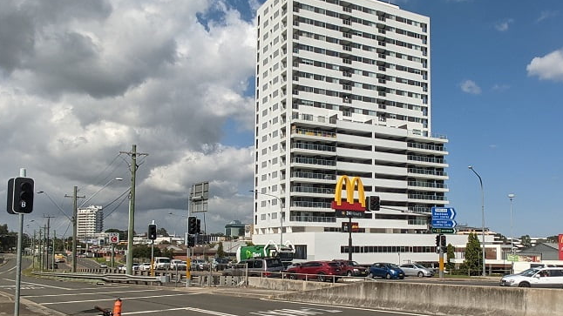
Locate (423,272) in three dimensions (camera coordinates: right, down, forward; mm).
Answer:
(15023, 12159, 57848)

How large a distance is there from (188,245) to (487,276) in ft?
128

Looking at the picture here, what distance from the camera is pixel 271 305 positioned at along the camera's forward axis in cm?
2327

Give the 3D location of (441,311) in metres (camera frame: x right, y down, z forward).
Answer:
(5.30, 5.09, 18.05)

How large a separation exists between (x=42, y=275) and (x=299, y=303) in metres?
54.5

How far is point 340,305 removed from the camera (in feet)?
74.4

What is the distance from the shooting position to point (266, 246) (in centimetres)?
7192

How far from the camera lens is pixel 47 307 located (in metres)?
23.4

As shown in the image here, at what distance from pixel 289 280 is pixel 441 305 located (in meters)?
16.4

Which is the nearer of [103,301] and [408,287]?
[408,287]

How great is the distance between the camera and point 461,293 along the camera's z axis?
690 inches

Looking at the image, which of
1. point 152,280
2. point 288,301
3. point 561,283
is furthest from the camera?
point 152,280

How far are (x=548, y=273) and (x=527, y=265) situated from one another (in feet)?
118

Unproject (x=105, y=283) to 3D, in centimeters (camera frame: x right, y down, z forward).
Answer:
(-1429, 1044, 4758)

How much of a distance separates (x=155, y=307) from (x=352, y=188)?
145ft

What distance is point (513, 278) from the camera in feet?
125

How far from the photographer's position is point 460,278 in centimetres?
5668

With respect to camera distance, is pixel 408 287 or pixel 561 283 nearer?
pixel 408 287

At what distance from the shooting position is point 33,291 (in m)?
37.7

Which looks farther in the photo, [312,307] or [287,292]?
[287,292]

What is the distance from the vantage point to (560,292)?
14.3 meters

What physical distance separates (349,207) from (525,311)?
4263cm

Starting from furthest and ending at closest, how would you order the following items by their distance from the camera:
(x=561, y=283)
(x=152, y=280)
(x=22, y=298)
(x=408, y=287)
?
(x=152, y=280) > (x=561, y=283) > (x=22, y=298) > (x=408, y=287)
